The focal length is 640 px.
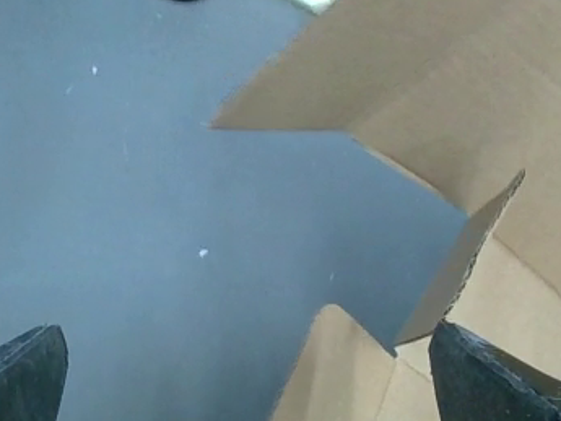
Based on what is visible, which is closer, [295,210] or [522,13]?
[522,13]

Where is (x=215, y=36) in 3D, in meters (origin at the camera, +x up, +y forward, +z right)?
(0.093, 0.346, -0.035)

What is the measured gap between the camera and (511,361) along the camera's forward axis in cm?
11.9

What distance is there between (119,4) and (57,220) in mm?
130

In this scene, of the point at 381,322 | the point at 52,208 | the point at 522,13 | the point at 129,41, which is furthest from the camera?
the point at 129,41

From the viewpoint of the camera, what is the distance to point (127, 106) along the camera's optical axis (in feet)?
1.009

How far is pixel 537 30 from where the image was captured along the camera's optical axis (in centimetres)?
17.2

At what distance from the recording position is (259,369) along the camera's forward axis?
27.0cm

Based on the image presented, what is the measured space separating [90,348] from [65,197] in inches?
2.72

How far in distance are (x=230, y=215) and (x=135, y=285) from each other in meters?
0.058

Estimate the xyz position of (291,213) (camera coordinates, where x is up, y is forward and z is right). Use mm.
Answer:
(-2, 312, 5)

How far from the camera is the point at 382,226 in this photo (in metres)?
0.327

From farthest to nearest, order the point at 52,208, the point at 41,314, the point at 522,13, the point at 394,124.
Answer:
the point at 52,208, the point at 41,314, the point at 394,124, the point at 522,13

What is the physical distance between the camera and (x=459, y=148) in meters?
0.212

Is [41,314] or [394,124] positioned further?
[41,314]

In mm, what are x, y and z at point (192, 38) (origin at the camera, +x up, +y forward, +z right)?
(90, 340, -47)

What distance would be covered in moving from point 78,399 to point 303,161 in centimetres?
16.1

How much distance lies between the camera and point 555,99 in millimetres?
190

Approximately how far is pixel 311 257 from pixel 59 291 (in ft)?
0.384

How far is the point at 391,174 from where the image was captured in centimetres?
34.5

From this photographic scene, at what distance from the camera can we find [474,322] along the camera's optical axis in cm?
22.0

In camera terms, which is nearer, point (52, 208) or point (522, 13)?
point (522, 13)

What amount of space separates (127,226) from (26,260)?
0.150 feet
